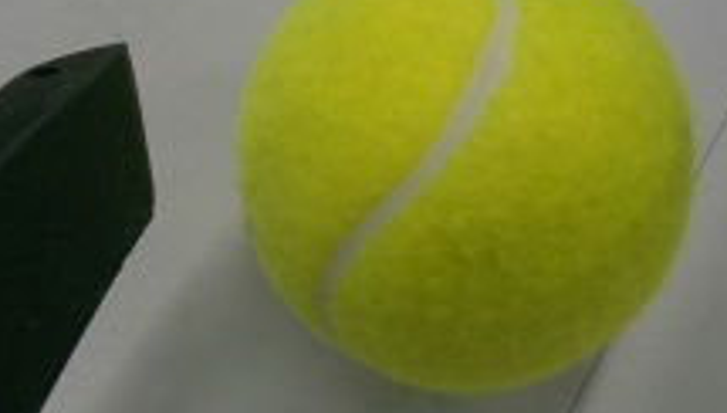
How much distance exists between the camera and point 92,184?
84mm

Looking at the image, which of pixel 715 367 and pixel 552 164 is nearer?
pixel 552 164

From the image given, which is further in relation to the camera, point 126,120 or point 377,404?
point 377,404

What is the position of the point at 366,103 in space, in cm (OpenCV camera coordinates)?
(0.1, -1.2, 8.2)

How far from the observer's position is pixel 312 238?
3.47 inches

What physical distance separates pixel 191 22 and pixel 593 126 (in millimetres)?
95

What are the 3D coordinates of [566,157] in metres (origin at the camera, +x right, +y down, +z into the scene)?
(0.023, -0.005, 0.080)

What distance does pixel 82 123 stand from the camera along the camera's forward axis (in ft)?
0.268

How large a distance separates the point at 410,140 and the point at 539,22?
0.021 metres

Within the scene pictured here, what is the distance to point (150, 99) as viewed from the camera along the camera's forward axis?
143 millimetres

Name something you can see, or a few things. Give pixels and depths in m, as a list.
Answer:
- fuzzy yellow tennis ball (464,164): 0.079 m

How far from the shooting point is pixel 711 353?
0.138 meters

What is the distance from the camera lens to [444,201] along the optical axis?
0.080 m

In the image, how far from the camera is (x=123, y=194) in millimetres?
90

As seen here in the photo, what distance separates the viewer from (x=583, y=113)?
0.266ft

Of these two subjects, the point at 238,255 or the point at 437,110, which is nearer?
the point at 437,110

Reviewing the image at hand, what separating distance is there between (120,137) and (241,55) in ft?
0.206

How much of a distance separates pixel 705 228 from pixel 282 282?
0.094 m
